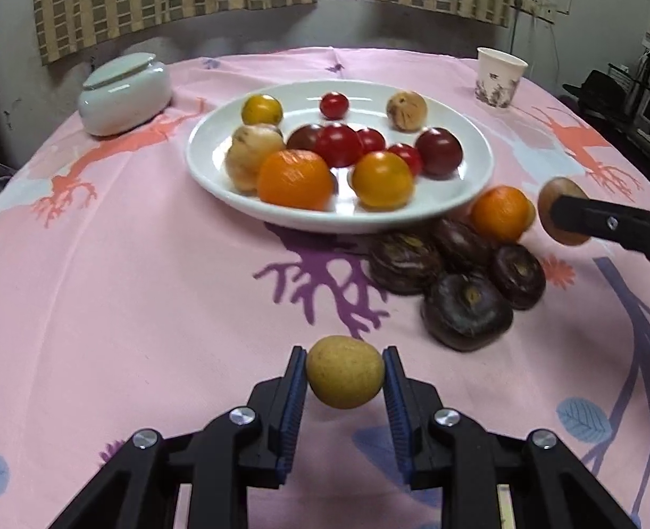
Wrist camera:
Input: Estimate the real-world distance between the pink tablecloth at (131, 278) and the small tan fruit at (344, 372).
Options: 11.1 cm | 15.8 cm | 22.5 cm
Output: 15.8 cm
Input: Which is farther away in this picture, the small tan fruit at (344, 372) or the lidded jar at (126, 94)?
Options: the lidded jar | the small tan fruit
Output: the lidded jar
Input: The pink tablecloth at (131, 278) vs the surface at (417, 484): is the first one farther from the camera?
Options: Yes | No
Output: Yes
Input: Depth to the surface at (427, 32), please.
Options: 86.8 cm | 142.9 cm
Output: 86.8 cm
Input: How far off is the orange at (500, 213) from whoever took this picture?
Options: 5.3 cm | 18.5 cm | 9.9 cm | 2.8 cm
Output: 18.5 cm
